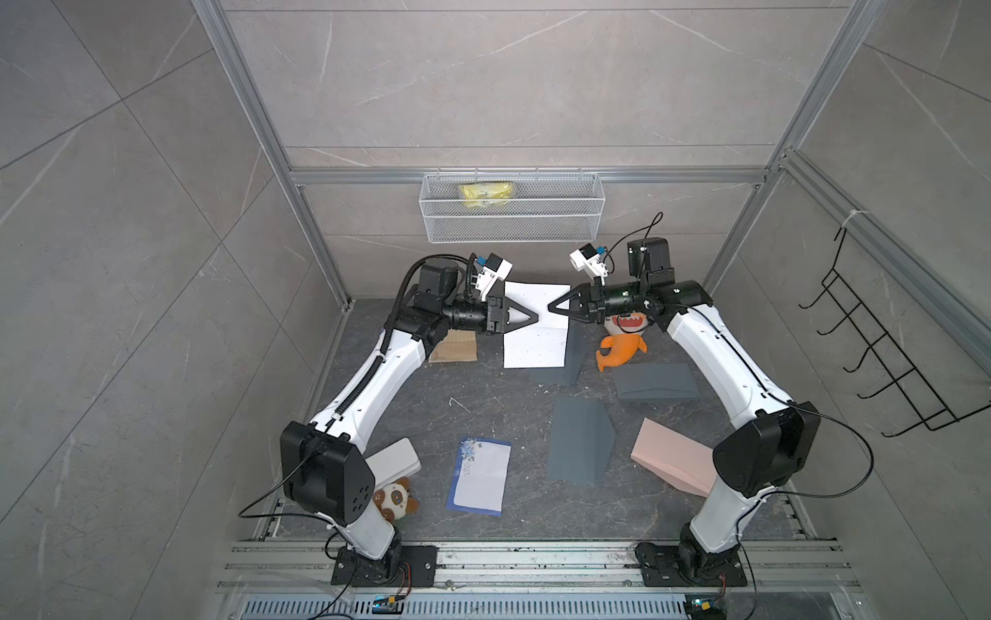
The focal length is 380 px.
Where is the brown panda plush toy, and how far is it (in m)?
(394, 501), 0.800 m
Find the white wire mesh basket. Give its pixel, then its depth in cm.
(482, 207), 90.7 cm
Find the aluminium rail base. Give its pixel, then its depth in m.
(260, 580), 0.748 m
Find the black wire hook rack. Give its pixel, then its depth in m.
(931, 413), 0.593 m
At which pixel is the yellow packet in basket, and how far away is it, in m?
(492, 196), 0.855 m
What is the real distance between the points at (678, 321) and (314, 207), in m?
0.950
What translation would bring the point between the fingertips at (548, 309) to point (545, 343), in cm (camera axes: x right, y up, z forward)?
-0.5, -6.4, 0.9
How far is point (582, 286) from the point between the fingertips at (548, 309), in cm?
7.7
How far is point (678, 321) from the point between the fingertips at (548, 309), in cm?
23.2
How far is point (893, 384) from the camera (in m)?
0.655
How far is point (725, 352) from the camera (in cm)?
51.9
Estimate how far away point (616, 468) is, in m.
0.884
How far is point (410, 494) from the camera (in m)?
0.833
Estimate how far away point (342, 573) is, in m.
0.744
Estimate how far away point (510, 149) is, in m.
0.897
